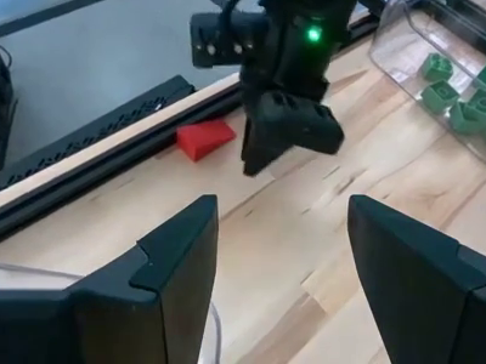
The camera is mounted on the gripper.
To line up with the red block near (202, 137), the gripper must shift left.
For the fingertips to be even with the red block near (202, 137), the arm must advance twenty-nine centimetres.
